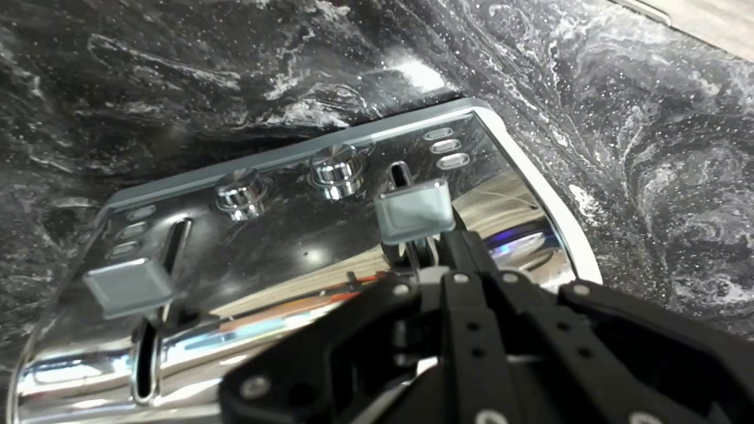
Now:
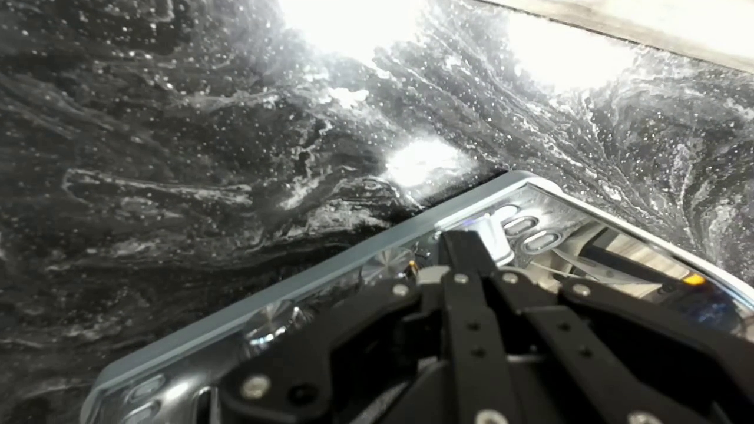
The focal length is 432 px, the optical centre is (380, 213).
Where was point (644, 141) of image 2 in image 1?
[600, 97]
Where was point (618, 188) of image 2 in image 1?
[567, 135]
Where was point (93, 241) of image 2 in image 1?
[111, 97]
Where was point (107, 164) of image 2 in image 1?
[123, 35]
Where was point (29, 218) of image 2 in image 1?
[60, 68]
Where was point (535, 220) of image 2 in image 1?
[459, 143]
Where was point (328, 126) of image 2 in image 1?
[311, 34]
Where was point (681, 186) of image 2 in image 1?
[628, 144]
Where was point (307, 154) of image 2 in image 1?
[290, 55]
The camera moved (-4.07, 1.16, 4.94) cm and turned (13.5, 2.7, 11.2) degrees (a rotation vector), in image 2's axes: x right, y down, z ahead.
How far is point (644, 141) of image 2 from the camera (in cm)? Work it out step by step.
In image 1: (600, 97)
Lens distortion: small
With the camera's turn undone = (600, 97) rotated by (-13.5, -2.7, -11.2) degrees = (551, 167)
Shift in x = 551 - 644 = -93 px
Pixels from centre = 551 - 380 = 171 px
Depth = (focal length * move right - pixels from centre * move ahead) / shift = (432 * (-4.07) - 171 * 4.94) / (-93) = (-1758.24 - 844.74) / (-93) = -2602.98 / (-93) = 28.0 cm
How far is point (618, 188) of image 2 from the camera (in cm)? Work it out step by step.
In image 1: (567, 135)
Lens distortion: small
With the camera's turn undone = (567, 135) rotated by (-13.5, -2.7, -11.2) degrees = (531, 206)
Shift in x = 531 - 618 = -87 px
Pixels from centre = 531 - 380 = 151 px
Depth = (focal length * move right - pixels from centre * move ahead) / shift = (432 * (-4.07) - 151 * 4.94) / (-87) = (-1758.24 - 745.94) / (-87) = -2504.18 / (-87) = 28.8 cm
